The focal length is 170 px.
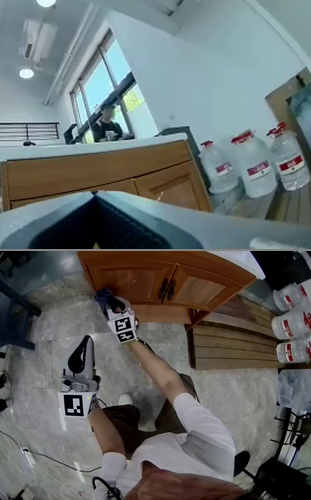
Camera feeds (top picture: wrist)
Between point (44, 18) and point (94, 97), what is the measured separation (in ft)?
10.035

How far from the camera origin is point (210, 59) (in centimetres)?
262.9

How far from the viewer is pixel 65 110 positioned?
20.087ft

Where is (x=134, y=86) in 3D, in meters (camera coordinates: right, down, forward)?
(-0.486, -0.917, 4.161)

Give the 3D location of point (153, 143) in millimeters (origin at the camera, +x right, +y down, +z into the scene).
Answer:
(-4, 58, 530)

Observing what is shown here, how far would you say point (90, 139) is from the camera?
5374 millimetres

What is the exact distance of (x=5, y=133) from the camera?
15.693 feet

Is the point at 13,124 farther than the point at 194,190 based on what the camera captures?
Yes

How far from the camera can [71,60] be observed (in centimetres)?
518.4

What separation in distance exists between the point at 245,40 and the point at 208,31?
22.82 inches

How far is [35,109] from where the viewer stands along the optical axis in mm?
5993

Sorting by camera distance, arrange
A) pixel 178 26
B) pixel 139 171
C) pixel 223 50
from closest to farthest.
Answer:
1. pixel 139 171
2. pixel 223 50
3. pixel 178 26

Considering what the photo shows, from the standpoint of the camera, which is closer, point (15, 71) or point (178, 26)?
point (178, 26)

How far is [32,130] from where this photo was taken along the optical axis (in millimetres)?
5638

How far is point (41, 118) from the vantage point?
6075 millimetres

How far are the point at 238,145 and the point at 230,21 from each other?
183.2 cm

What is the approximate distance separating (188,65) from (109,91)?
8.507 ft

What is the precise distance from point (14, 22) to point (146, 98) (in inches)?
191.81

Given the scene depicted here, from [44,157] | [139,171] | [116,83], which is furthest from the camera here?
[116,83]

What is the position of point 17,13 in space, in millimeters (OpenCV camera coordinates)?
(-3852, -3428, 3489)

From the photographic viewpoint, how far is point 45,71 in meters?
5.605

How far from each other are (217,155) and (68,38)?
5733 millimetres

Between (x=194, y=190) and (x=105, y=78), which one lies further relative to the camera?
(x=105, y=78)
